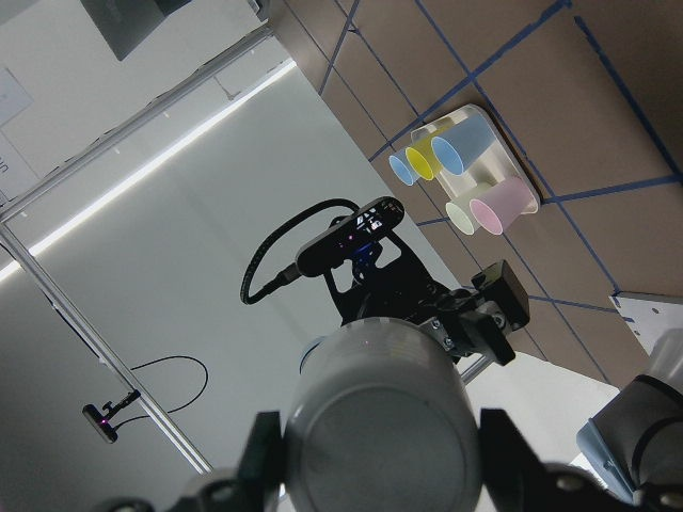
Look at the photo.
Estimate the pink cup at 506,200's real width, not how big it looks in the image. A rough figure will do.
Answer: 7 cm
Okay, and how long is the pink cup at 506,200? A rough figure will do.
Answer: 10 cm
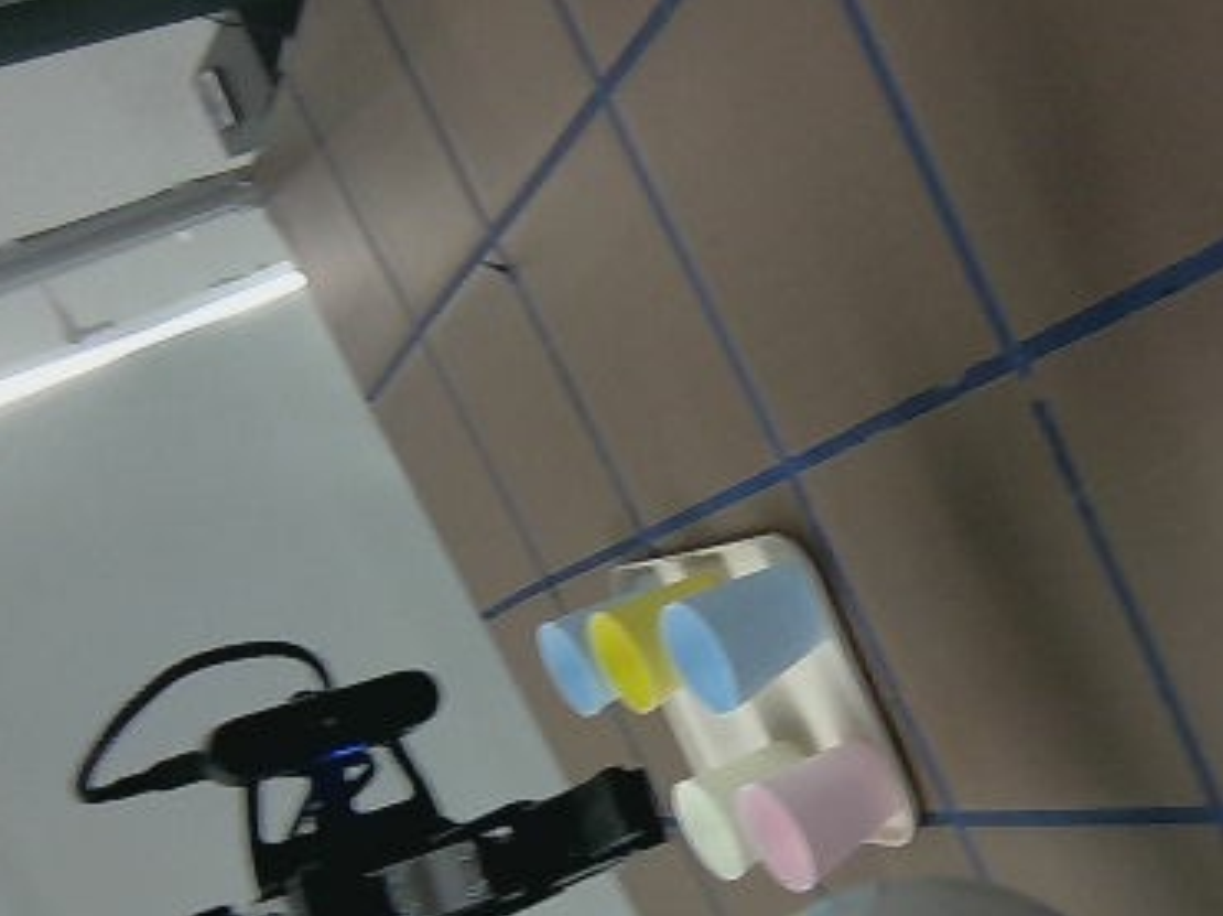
Estimate the cup at 811,815's real width, not how big it looks in the image. A rough figure will do.
Answer: 6 cm
Okay, and how long is the cup at 811,815? A rough figure will do.
Answer: 11 cm
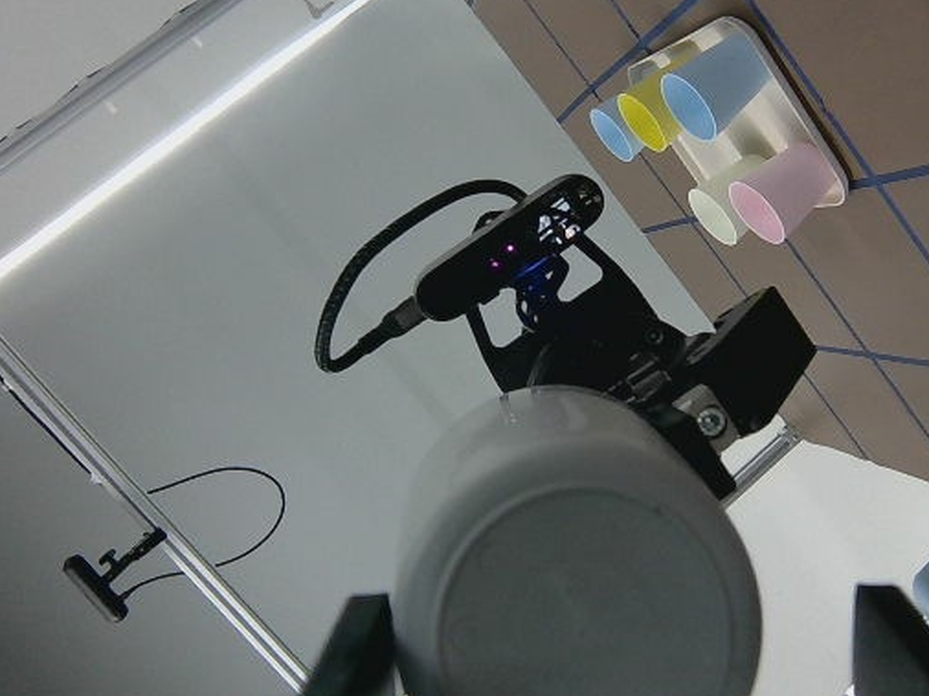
Estimate the blue cup at 711,89's real width, not how big it looks in the image. A rough figure will do.
Answer: 6 cm
Okay, and how long is the blue cup at 711,89? A rough figure will do.
Answer: 10 cm
